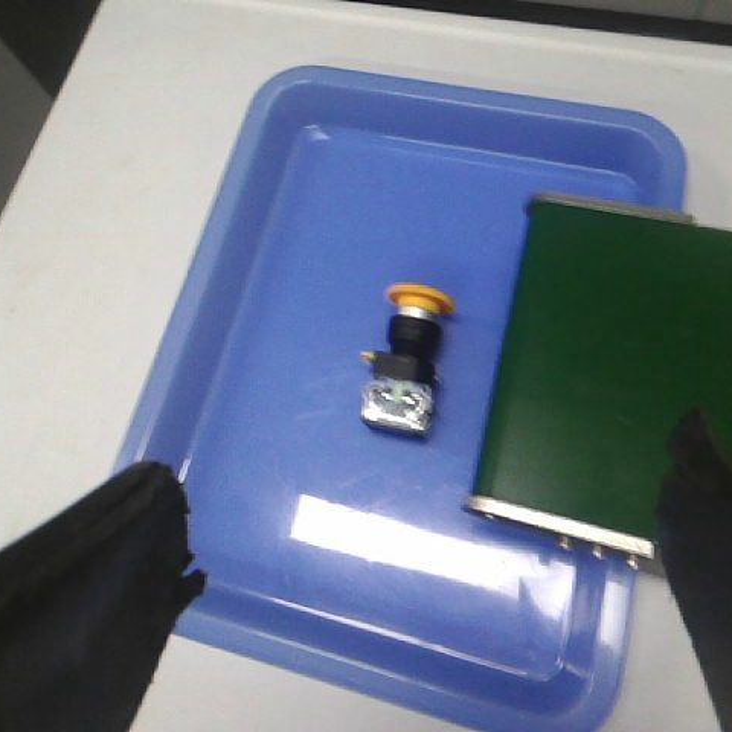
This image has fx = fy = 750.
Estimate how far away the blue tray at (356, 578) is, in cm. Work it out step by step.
Actual size ≈ 33.0 cm
Edges: (353, 686), (439, 85)
Size in pixels = √((439 − 353)² + (686 − 85)²) = 607 px
Depth = focal length × actual size ÷ size in pixels = 750 × 33.0 ÷ 607 = 40.8 cm
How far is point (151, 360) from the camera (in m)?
0.433
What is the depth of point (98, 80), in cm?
51.9
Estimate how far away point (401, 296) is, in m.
0.403
